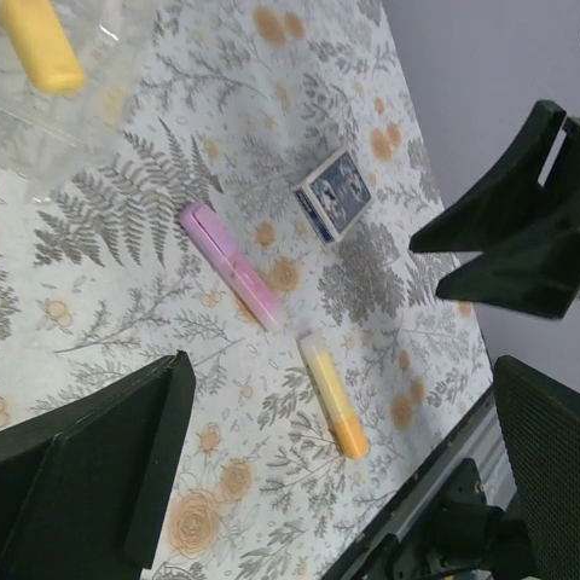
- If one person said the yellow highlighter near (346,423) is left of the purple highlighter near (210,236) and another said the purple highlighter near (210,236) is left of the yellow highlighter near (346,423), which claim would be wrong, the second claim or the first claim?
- The first claim
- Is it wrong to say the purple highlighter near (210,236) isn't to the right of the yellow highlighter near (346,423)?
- No
